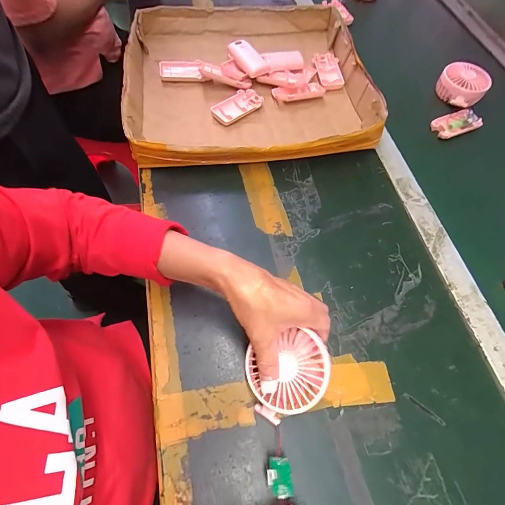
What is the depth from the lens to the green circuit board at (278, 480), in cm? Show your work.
Edges: (276, 456), (281, 499)
Actual span across the view ≈ 4.1 cm
Span in pixels = √((281 − 276)² + (499 − 456)²) = 43 px
Focal length ≈ 300 px
Distance from the camera = focal length × actual span ÷ span in pixels = 300 × 4.1 ÷ 43 = 28.6 cm
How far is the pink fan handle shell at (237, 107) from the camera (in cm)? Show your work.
Edges: (215, 119), (257, 93)
Actual span across the view ≈ 8.7 cm
Span in pixels = √((257 − 215)² + (119 − 93)²) = 49 px
Distance from the camera = focal length × actual span ÷ span in pixels = 300 × 8.7 ÷ 49 = 53.3 cm
